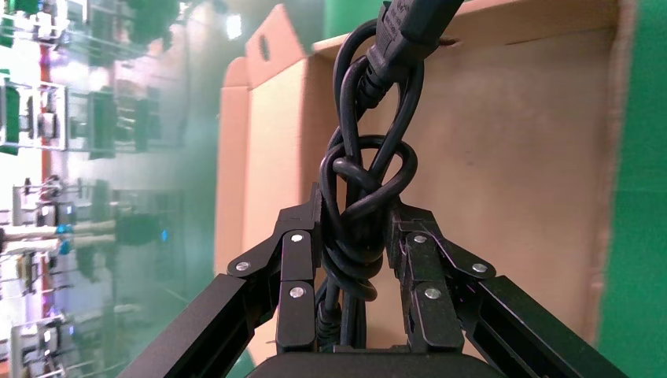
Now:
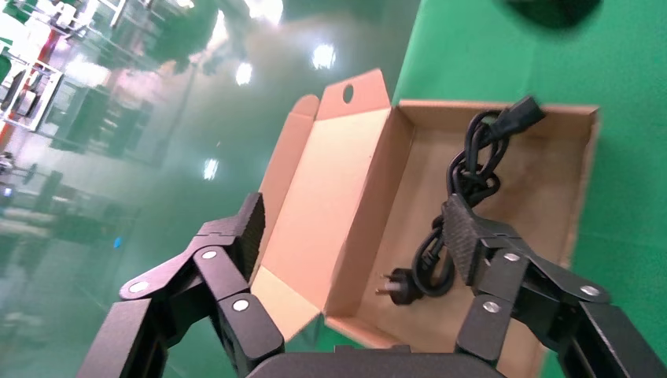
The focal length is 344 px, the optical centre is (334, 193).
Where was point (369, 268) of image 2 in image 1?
hidden
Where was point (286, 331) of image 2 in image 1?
hidden
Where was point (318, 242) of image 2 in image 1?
hidden
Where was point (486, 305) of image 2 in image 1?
on the gripper
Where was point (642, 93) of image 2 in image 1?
out of view
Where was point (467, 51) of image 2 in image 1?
out of view
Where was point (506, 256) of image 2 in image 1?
on the gripper
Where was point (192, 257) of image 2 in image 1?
on the gripper
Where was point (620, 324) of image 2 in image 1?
on the gripper
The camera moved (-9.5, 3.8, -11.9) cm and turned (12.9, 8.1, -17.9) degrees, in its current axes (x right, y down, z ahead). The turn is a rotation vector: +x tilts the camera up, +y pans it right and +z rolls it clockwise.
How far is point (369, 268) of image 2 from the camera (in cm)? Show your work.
Same point in image 1: hidden, so can't triangulate
Depth by eye ≈ 38.4 cm
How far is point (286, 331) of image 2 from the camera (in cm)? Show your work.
Same point in image 1: hidden, so can't triangulate
Depth by eye ≈ 35.8 cm
